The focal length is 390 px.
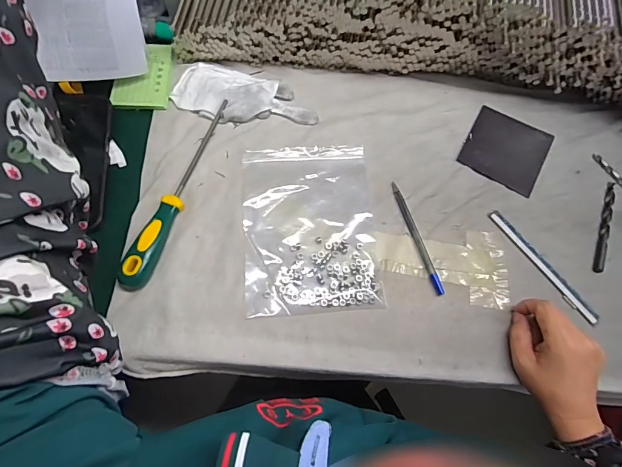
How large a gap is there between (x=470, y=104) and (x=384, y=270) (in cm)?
26.2

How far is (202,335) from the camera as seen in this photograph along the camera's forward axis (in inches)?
15.81

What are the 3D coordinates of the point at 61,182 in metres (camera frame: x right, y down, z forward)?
(-0.122, -0.025, 0.191)

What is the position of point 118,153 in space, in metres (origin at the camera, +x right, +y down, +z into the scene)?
(-0.229, -0.095, 0.463)

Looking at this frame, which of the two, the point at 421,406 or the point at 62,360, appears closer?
the point at 62,360

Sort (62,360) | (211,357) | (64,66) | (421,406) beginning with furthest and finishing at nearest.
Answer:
(421,406)
(64,66)
(211,357)
(62,360)

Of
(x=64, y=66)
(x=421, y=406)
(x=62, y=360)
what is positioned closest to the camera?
(x=62, y=360)

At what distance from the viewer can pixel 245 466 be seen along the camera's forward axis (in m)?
0.184

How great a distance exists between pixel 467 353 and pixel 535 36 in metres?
0.351

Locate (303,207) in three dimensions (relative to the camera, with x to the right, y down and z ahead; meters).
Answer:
(-0.009, -0.030, 0.456)

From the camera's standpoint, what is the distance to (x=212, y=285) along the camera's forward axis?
0.420 metres

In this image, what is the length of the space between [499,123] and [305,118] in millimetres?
251

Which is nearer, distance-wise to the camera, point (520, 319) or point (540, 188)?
point (520, 319)

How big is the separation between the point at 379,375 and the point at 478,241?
0.193 metres

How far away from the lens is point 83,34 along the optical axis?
1.418 feet

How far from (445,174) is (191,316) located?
1.116 feet

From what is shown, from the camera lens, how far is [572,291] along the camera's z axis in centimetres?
43.3

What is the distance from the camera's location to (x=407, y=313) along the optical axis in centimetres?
42.0

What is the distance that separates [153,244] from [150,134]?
0.491 feet

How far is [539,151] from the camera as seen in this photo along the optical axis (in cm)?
49.6

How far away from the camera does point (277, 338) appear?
0.403 meters

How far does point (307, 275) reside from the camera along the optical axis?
426mm

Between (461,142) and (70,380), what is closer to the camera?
(70,380)
